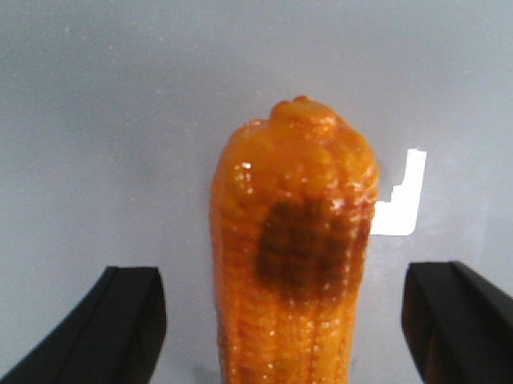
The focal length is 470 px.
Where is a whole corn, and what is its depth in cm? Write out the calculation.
Pixel: (294, 185)
Edge pixels: (213, 255), (363, 255)
Size in pixels = 363 − 213 = 150 px
Physical size ≈ 3.8 cm
Distance = focal length × physical size / size in pixels = 470 × 3.8 / 150 = 11.9 cm
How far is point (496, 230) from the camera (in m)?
0.160
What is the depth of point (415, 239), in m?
0.162
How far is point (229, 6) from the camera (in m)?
0.137
